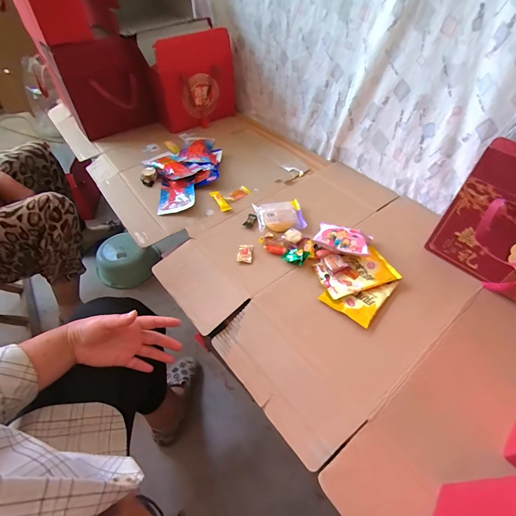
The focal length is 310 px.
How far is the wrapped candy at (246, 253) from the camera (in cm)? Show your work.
Opposite edges: (245, 244), (245, 263)
Actual size ≈ 4.2 cm
Size in pixels = 263 − 244 = 19 px
Depth = focal length × actual size / size in pixels = 310 × 4.2 / 19 = 68.5 cm
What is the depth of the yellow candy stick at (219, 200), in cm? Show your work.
Opposite edges: (213, 191), (227, 211)
Actual size ≈ 6.4 cm
Size in pixels = √((227 − 213)² + (211 − 191)²) = 24 px
Depth = focal length × actual size / size in pixels = 310 × 6.4 / 24 = 82.7 cm
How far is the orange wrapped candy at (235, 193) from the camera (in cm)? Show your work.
Opposite edges: (226, 200), (247, 188)
Actual size ≈ 6.5 cm
Size in pixels = √((247 − 226)² + (200 − 188)²) = 24 px
Depth = focal length × actual size / size in pixels = 310 × 6.5 / 24 = 84.0 cm
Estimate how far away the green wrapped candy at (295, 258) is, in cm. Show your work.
Opposite edges: (284, 253), (307, 259)
Actual size ≈ 5.0 cm
Size in pixels = √((307 − 284)² + (259 − 253)²) = 24 px
Depth = focal length × actual size / size in pixels = 310 × 5.0 / 24 = 64.6 cm
